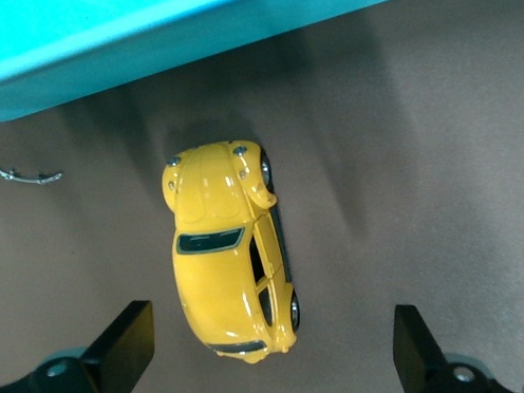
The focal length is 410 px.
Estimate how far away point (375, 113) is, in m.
0.179
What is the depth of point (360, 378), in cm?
20.8
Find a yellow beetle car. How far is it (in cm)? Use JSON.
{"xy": [229, 258], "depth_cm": 16.6}
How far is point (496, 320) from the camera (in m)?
0.189
